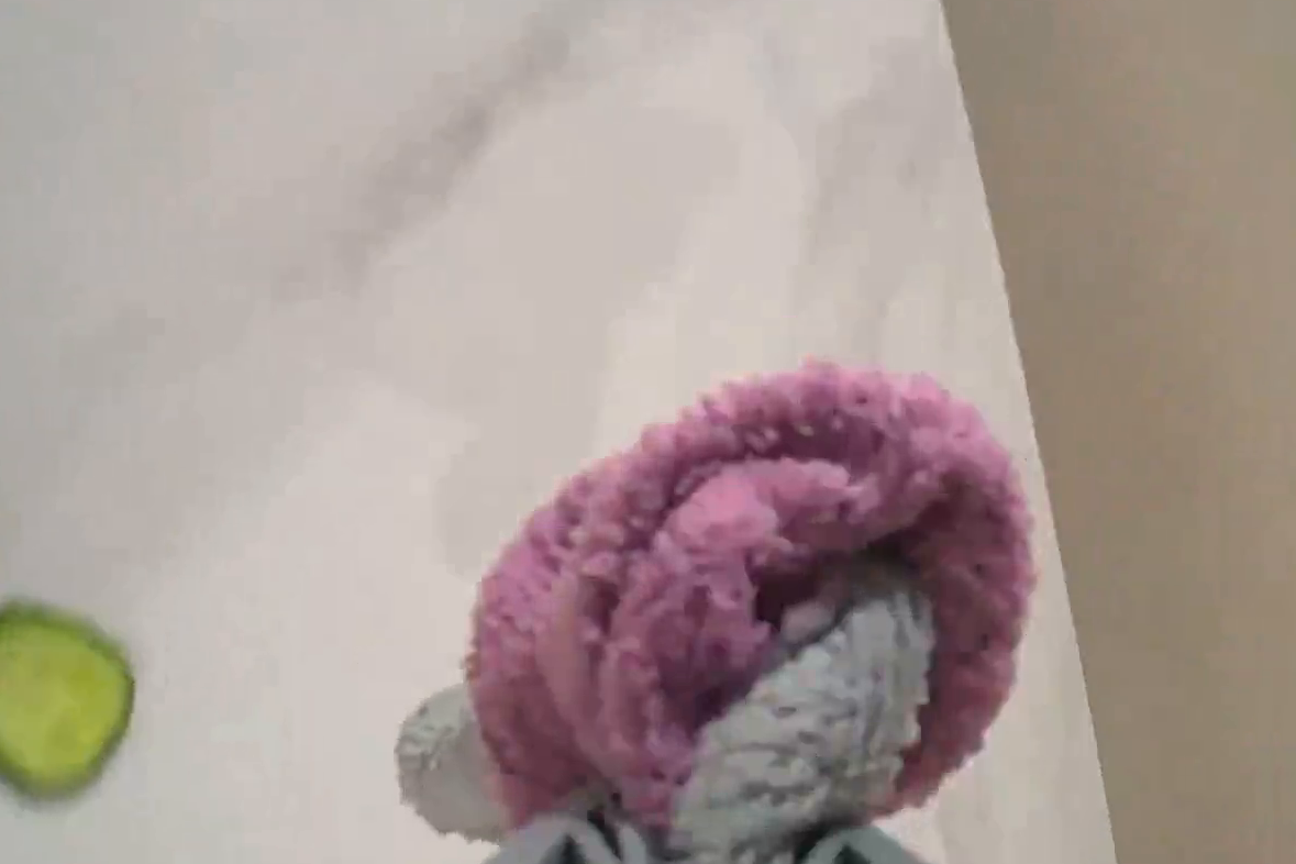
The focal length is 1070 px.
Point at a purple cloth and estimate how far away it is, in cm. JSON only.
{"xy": [652, 590], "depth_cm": 9.9}
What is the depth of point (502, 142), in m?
0.292
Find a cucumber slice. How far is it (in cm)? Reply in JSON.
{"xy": [36, 682], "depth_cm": 16.4}
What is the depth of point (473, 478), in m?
0.262
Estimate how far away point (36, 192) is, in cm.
17.6
